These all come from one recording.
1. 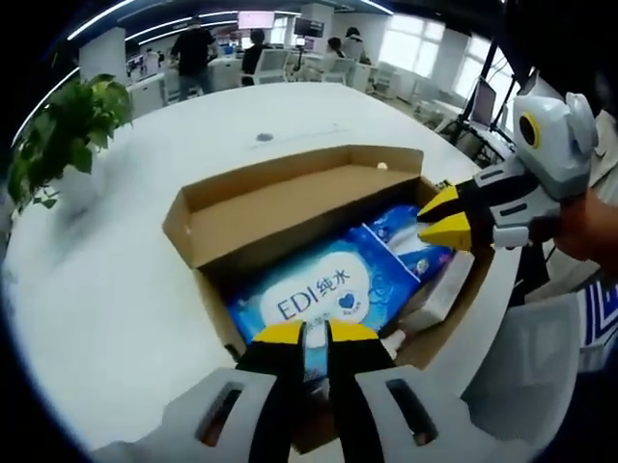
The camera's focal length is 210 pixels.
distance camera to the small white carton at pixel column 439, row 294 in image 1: 173 millimeters
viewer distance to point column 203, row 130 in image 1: 436 millimeters
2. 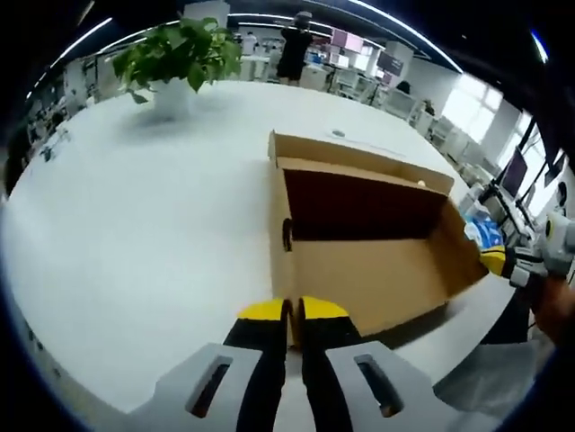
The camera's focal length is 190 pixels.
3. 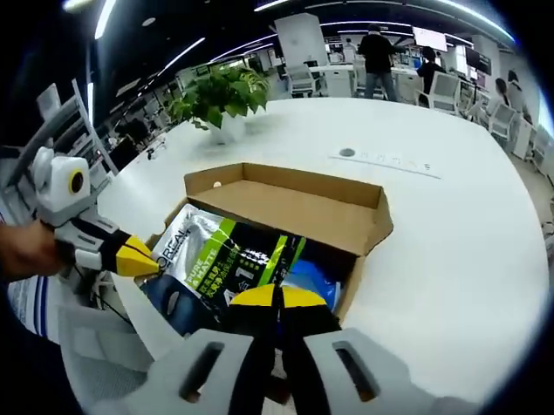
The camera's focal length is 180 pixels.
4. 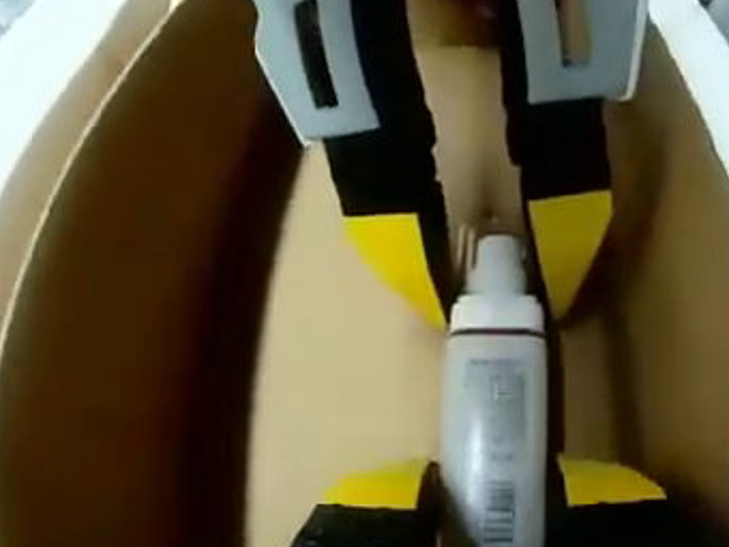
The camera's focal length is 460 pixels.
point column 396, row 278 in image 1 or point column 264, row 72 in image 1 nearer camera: point column 396, row 278 in image 1
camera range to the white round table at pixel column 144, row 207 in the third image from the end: 216 millimeters
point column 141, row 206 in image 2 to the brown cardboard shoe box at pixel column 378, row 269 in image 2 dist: 350 millimeters
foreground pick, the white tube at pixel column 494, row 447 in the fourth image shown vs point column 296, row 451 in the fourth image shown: the white tube at pixel column 494, row 447 in the fourth image shown
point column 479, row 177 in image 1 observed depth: 144 millimeters
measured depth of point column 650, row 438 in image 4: 97 millimeters
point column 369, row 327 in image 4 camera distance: 156 millimeters
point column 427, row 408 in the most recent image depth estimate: 139 millimeters
